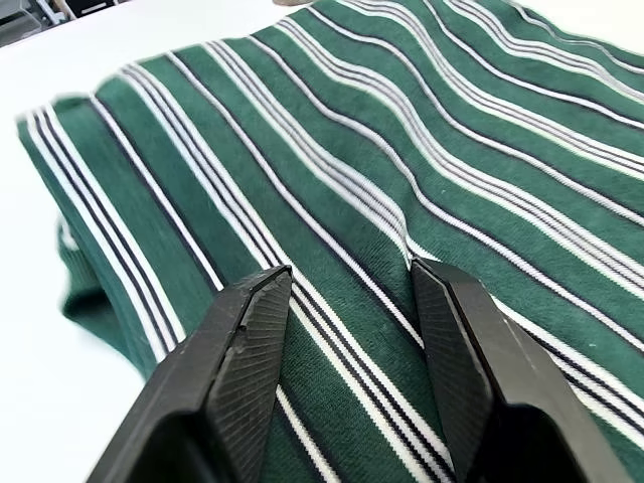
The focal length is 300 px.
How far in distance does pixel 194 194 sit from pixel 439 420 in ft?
0.366

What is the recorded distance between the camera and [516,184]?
0.390ft

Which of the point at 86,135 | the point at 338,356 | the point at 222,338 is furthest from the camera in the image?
the point at 86,135

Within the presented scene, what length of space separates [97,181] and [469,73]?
0.593ft

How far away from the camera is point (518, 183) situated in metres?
0.119

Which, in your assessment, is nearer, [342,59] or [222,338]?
[222,338]

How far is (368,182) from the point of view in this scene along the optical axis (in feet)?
0.375

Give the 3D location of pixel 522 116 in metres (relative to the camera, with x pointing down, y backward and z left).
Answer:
(-0.066, -0.140, -0.087)

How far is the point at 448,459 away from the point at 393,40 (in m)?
0.183

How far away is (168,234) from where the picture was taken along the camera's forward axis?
0.367ft

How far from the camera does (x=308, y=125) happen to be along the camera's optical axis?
13.9 cm

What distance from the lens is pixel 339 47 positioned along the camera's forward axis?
0.153 meters

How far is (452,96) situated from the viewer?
15.2 centimetres

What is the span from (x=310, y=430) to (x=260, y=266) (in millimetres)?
53

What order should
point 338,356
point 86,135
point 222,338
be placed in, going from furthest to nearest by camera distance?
1. point 86,135
2. point 338,356
3. point 222,338

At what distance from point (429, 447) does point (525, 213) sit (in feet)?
0.280

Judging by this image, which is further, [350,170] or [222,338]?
[350,170]

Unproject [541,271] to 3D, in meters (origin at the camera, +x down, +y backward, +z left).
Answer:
(0.004, -0.098, -0.067)

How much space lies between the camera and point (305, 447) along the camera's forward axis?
0.259 ft

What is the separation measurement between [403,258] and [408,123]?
76mm

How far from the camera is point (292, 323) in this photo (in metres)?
0.095

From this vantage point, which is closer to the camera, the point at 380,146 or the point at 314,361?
the point at 314,361

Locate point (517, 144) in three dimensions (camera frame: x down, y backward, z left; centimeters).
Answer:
(-4.9, -13.1, -8.0)
